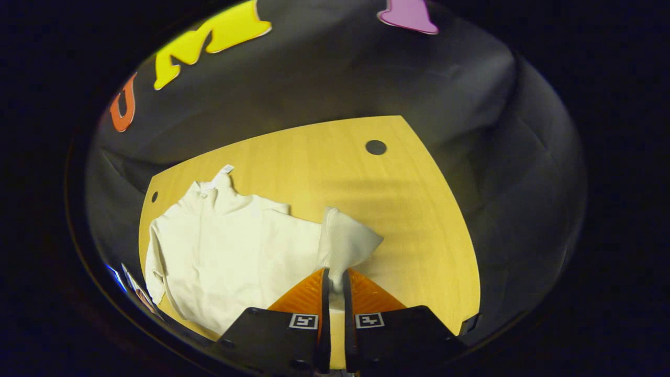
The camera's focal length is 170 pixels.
[INFO] pixel of the pale wooden table: (324, 162)
[INFO] the surface at (431, 231) → the cream-white long-sleeved knit garment seen at (225, 246) length: 0.440 metres
